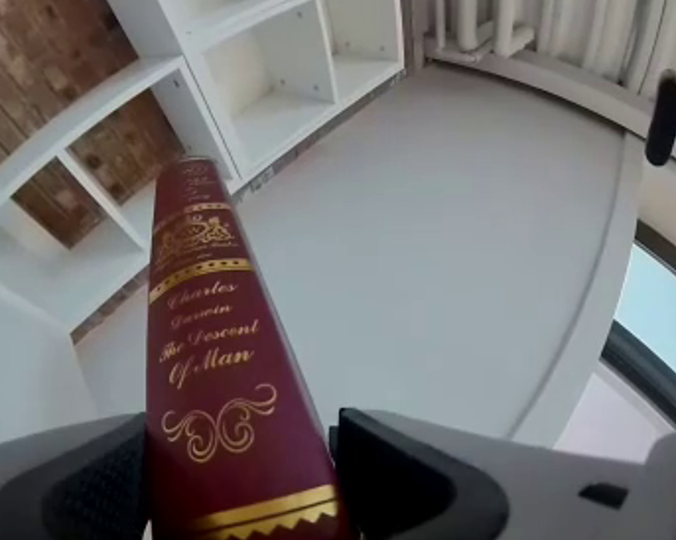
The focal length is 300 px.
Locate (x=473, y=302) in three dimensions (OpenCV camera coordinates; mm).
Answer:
(332, 77, 732)

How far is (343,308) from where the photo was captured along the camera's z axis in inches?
29.38

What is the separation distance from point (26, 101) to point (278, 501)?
78.3 centimetres

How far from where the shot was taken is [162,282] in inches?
3.79

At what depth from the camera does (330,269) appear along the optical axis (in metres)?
0.810

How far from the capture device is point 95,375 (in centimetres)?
67.0

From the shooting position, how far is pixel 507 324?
2.286 ft

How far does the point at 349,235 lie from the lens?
34.12 inches

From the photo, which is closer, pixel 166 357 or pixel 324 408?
pixel 166 357

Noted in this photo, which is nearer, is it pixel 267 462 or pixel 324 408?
pixel 267 462

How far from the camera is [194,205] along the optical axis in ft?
0.383

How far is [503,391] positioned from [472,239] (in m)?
0.397

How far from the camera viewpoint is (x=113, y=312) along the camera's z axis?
31.08 inches

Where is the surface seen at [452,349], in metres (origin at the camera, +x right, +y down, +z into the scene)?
(0.262, 0.176, 0.676)

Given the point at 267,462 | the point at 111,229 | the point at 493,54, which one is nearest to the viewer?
the point at 267,462

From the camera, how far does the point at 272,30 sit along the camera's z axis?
593 mm

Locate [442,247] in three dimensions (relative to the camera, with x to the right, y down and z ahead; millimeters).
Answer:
(282, -60, 822)

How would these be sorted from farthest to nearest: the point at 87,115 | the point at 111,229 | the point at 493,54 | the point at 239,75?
the point at 493,54
the point at 239,75
the point at 111,229
the point at 87,115

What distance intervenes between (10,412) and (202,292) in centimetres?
37.5

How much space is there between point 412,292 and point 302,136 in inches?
17.90

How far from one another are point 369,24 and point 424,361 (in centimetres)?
89.3

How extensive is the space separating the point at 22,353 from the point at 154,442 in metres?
0.451

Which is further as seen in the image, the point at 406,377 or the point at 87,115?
the point at 406,377
